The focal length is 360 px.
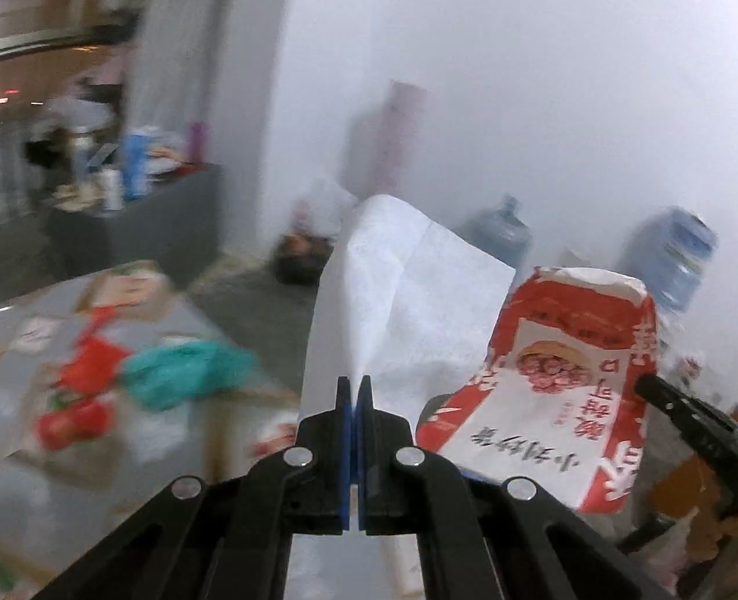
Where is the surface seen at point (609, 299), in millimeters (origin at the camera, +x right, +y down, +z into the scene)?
(188, -1, 233)

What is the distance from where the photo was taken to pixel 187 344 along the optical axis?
274 mm

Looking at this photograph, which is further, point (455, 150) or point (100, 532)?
point (455, 150)

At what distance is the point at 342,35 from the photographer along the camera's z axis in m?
1.143

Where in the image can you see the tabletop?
(5, 454)

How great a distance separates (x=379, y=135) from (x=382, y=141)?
0.026 metres

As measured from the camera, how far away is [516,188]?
4.446 ft

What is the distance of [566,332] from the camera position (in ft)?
0.873

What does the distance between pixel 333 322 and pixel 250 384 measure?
21.9cm

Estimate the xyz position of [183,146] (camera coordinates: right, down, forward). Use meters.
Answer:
(-0.658, -0.551, 1.066)

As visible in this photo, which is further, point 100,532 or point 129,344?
point 129,344

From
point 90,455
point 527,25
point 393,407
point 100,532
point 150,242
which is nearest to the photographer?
point 393,407

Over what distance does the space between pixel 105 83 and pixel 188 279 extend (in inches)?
37.33

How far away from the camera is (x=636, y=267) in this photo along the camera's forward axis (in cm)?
124.4

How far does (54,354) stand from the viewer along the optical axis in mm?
270

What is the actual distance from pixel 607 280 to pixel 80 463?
17.72 inches

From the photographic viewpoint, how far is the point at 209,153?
4.070ft

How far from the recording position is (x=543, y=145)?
4.040 feet
